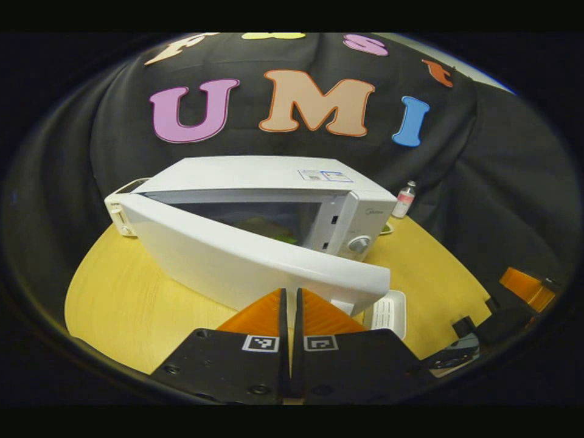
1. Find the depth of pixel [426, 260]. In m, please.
0.474
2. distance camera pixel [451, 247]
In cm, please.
75.3
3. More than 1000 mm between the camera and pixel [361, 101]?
nope
